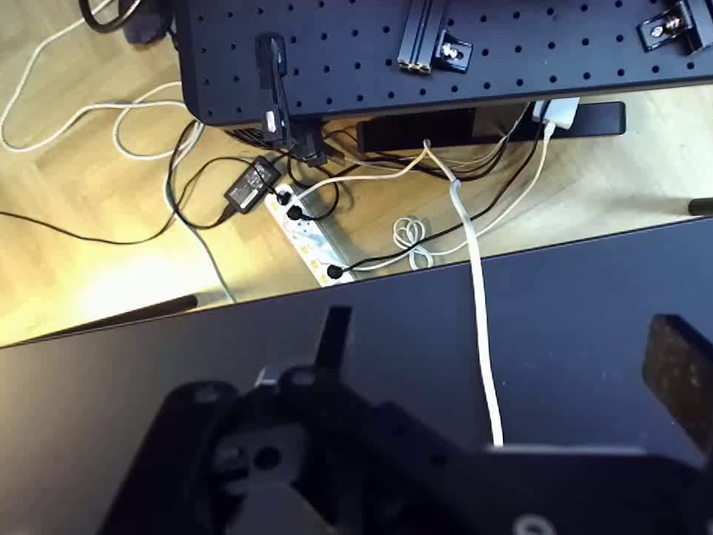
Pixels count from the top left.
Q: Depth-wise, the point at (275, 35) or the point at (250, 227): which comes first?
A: the point at (275, 35)
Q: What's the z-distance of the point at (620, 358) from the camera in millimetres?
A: roughly 518mm
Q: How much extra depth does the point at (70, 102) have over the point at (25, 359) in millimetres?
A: roughly 860mm
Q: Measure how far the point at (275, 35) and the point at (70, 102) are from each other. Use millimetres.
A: roughly 1127mm
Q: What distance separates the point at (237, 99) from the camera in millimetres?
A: roughly 625mm
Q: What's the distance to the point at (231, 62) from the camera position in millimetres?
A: roughly 624mm
